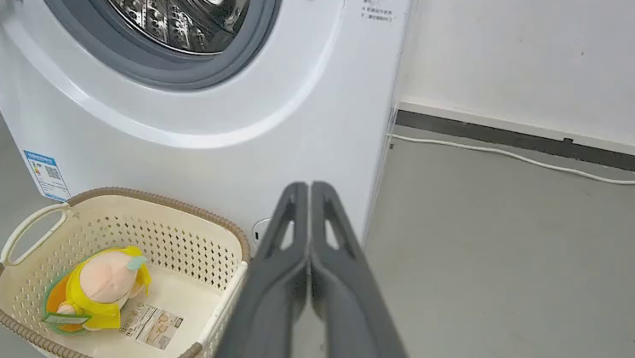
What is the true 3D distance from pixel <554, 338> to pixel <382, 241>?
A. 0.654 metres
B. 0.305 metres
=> B. 0.305 metres
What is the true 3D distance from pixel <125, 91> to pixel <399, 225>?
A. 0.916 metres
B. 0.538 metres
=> B. 0.538 metres
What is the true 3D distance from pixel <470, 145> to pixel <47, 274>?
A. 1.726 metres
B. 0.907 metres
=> B. 0.907 metres
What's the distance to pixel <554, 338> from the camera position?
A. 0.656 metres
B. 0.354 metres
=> A. 0.656 metres
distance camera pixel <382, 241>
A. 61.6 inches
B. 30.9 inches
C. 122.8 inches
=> B. 30.9 inches
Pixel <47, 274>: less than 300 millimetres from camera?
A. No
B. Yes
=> A. No
